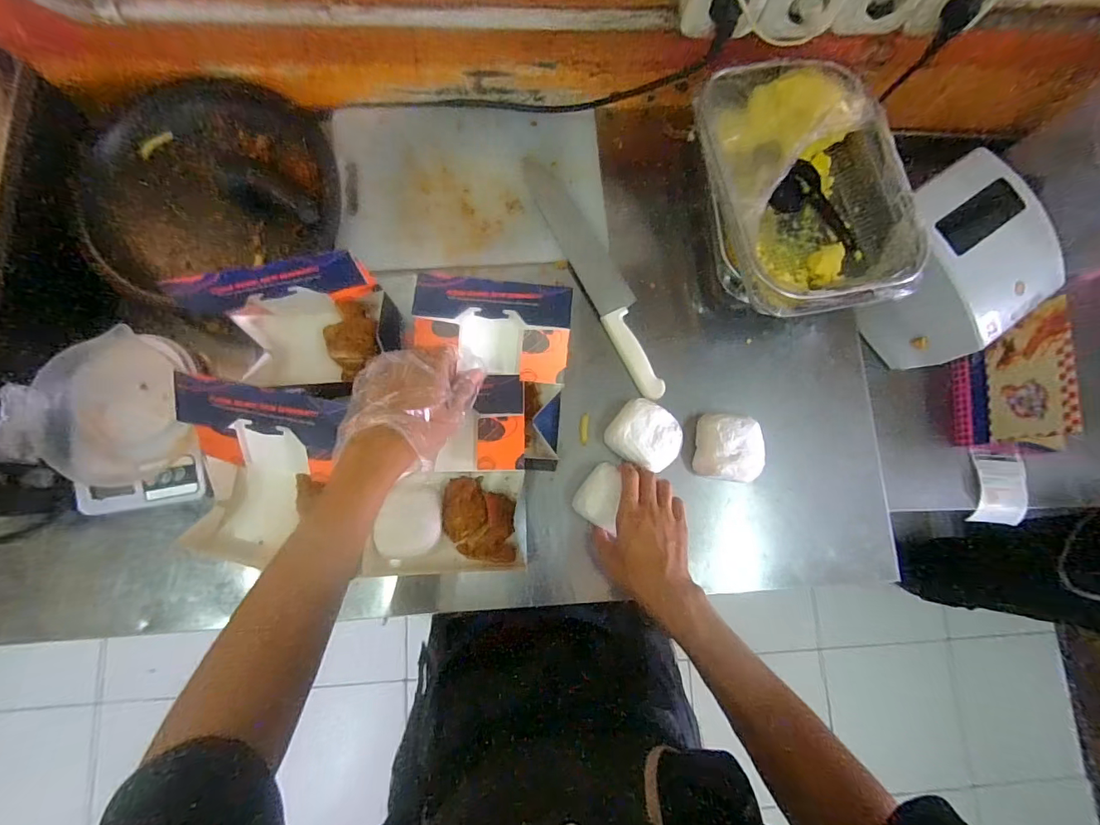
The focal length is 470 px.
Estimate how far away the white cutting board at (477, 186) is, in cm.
62.2
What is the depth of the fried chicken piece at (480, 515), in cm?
54.7
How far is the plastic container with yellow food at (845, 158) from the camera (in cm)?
55.6
